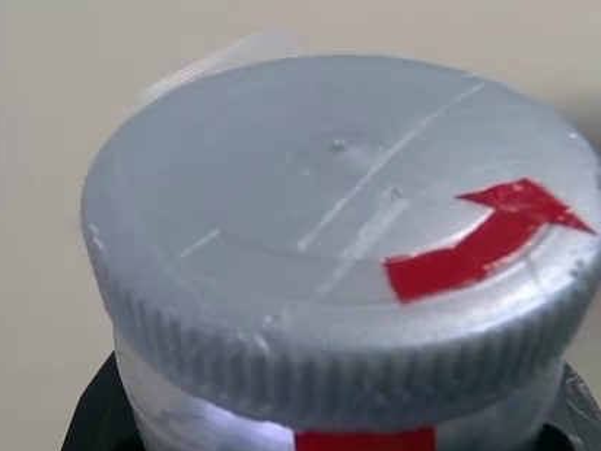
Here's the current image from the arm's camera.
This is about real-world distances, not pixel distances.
> Distance from the spot at pixel (515, 202) to the spot at pixel (549, 164)?
0.009 meters.
> Distance of the spot at pixel (419, 116) from the lens?
(A) 0.036 meters
(B) 0.163 meters
(C) 0.346 meters
(D) 0.077 meters
D
> Can you tell how far the spot at pixel (422, 137) is from the camera?
(A) 0.073 meters
(B) 0.149 meters
(C) 0.621 meters
(D) 0.304 meters
A
> Give me the range from the camera to the spot at pixel (83, 413).
(A) 0.051 meters
(B) 0.079 meters
B
> Is the separation between the spot at pixel (515, 202) and the camera under 0.1 meters?
(A) Yes
(B) No
A
> Under 0.041 meters from the camera, the spot at pixel (417, 79)?
(A) Yes
(B) No
B
